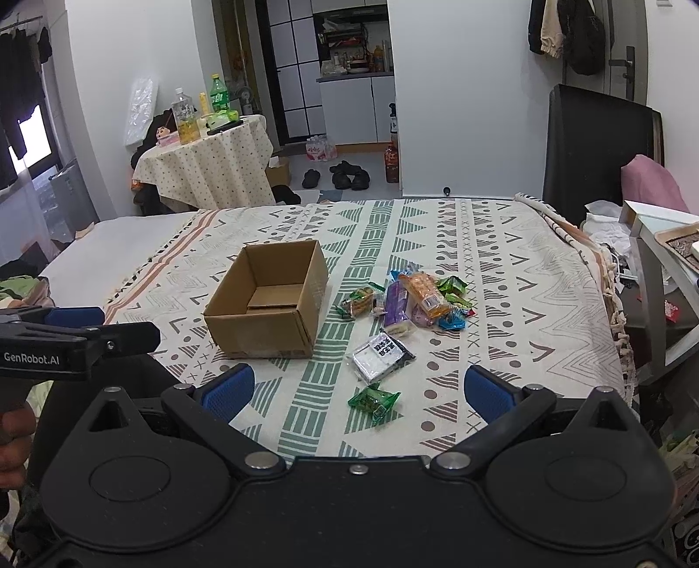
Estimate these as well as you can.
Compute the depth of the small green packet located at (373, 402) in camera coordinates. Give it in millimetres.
393 millimetres.
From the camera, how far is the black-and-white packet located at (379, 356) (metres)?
0.457 metres.
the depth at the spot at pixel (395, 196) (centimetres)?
201.6 centimetres.
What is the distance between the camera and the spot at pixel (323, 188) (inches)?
88.6 inches.
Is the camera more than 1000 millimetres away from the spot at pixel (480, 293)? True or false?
False.
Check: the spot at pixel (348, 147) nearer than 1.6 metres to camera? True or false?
False.
